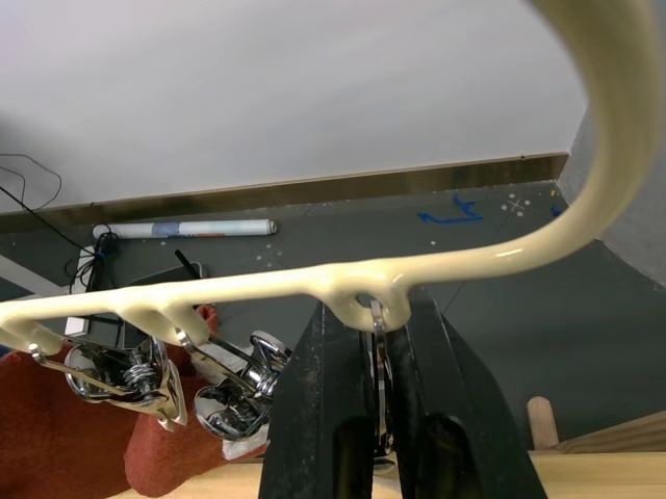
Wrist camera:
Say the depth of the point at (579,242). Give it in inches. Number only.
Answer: 2.8
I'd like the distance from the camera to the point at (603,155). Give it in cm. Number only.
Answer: 6.7
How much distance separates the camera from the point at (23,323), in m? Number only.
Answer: 0.079
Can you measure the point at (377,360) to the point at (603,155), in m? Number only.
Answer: 0.051
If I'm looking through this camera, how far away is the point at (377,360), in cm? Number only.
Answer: 6.9
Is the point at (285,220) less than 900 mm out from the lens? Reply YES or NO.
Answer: NO.
